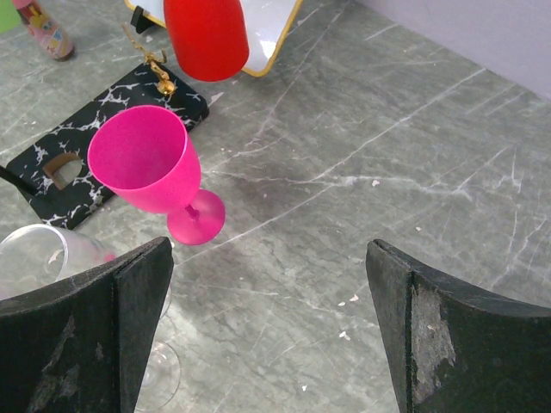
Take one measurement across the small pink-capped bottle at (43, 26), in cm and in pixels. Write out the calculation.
Actual size ≈ 3.8 cm
Opposite edges: (33, 36), (51, 19)
Size in the image = √((51 - 33)² + (36 - 19)²) = 25 px
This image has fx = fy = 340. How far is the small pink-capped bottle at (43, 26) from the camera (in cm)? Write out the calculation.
Distance = focal length · actual size / size in the image = 340 · 3.8 / 25 = 51.7 cm
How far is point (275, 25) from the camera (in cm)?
46.0
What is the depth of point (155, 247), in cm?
12.8
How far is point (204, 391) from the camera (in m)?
0.352
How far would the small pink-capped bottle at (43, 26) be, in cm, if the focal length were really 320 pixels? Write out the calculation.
Distance = focal length · actual size / size in the image = 320 · 3.8 / 25 = 48.6 cm
